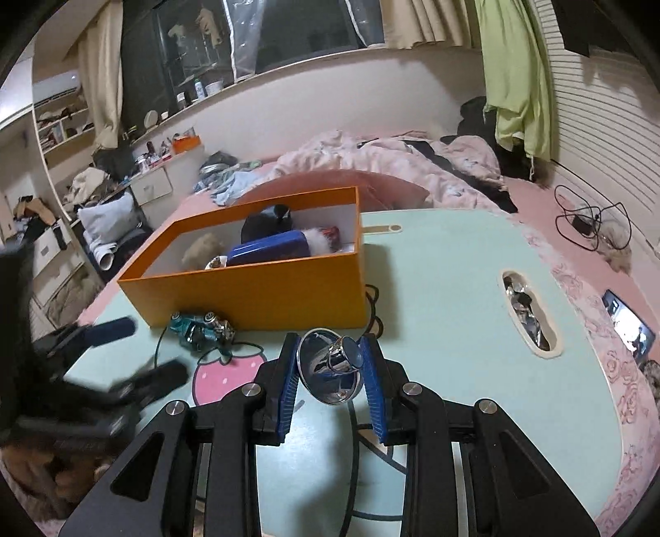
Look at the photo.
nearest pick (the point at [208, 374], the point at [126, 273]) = point at [208, 374]
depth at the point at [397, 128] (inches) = 46
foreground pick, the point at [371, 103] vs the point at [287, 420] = point at [287, 420]
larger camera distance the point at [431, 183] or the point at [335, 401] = point at [431, 183]
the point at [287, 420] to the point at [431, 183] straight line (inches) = 22
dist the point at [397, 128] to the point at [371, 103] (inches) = 8
